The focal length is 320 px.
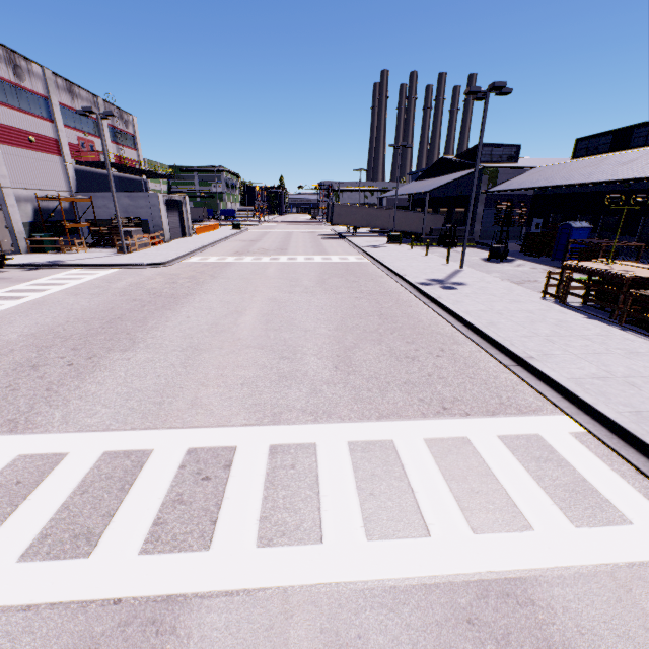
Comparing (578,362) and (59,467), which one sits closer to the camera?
(59,467)

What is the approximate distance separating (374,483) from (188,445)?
3282 mm

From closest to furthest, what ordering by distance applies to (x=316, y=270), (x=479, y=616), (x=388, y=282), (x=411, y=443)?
(x=479, y=616), (x=411, y=443), (x=388, y=282), (x=316, y=270)

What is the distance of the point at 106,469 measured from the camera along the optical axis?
5.21 meters

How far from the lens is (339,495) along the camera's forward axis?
15.7ft

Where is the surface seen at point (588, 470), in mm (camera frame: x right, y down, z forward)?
(4296, 2367, 5277)

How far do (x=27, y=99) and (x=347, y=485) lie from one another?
128ft

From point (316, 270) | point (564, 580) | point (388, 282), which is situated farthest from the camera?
point (316, 270)

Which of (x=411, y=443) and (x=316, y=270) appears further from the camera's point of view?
(x=316, y=270)

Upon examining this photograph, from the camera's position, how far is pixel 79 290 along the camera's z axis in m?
16.0

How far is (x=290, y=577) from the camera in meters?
3.71

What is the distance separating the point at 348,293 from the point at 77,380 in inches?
440

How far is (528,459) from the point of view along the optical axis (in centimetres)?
548

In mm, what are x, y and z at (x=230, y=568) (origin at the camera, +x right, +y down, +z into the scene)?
(-1098, 2855, 3799)

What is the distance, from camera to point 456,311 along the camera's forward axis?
12.3 meters

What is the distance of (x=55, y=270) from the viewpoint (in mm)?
20953

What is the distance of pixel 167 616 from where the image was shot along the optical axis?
3.35 metres

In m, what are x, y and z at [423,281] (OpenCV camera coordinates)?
(5.32, -2.32, 17.47)

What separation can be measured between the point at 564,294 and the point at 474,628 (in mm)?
13852

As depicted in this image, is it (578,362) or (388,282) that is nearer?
(578,362)

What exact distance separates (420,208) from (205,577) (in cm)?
5788

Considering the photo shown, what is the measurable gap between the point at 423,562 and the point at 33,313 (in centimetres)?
1552

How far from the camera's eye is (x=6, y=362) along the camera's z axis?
8.69 m
